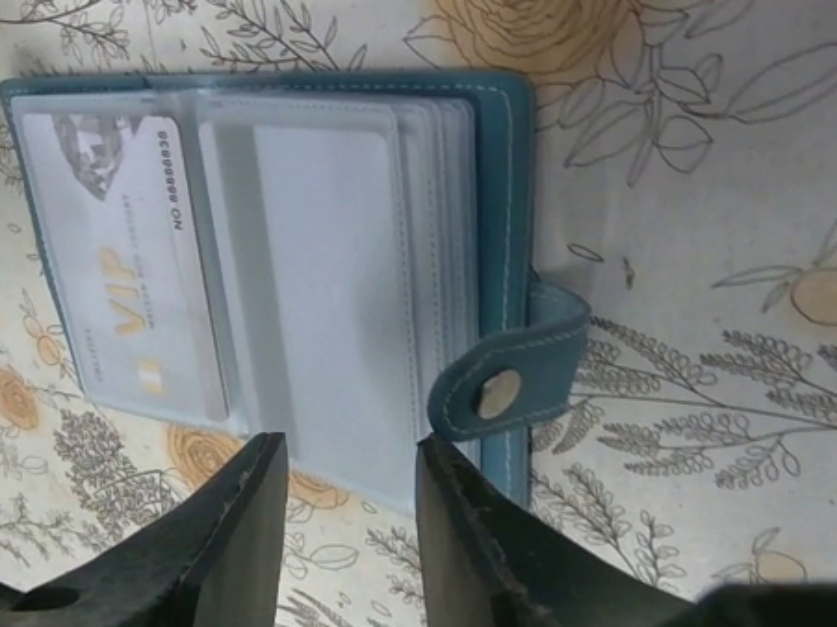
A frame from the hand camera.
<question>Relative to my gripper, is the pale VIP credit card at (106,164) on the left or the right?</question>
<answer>left</answer>
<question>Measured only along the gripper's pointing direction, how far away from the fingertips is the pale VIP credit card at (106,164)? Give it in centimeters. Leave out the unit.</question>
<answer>8.7</answer>
